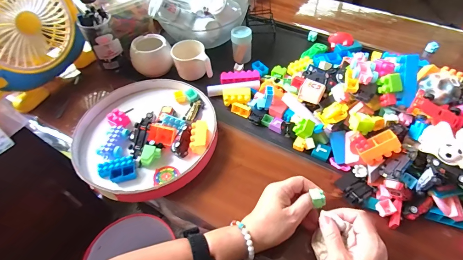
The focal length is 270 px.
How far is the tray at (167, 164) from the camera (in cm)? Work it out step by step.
Endpoints: (72, 140), (217, 140)
True size ≈ 27.2 cm
Size in pixels = 217 - 72 = 145 px
Depth = focal length * true size / size in pixels = 270 * 27.2 / 145 = 50.6 cm
